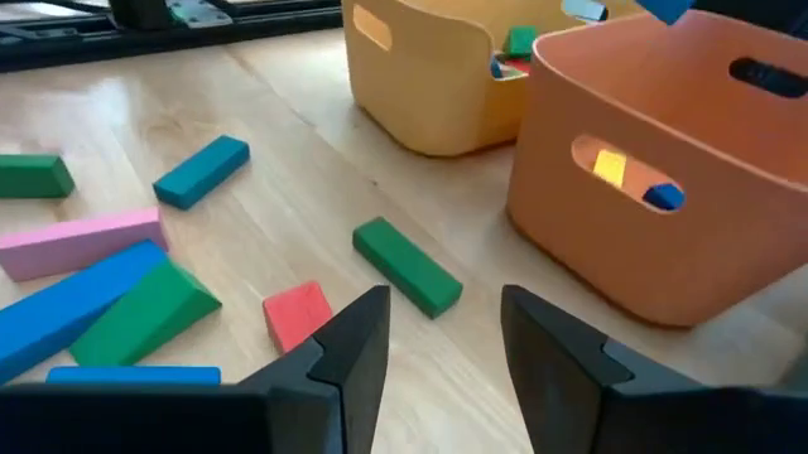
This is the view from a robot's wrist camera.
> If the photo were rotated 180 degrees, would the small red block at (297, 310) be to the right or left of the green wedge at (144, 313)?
Left.
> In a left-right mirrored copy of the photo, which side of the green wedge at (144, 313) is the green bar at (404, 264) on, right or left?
Left.
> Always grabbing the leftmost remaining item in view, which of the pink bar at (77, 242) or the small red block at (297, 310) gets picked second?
The small red block.
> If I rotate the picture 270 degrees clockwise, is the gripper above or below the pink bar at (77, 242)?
Above.
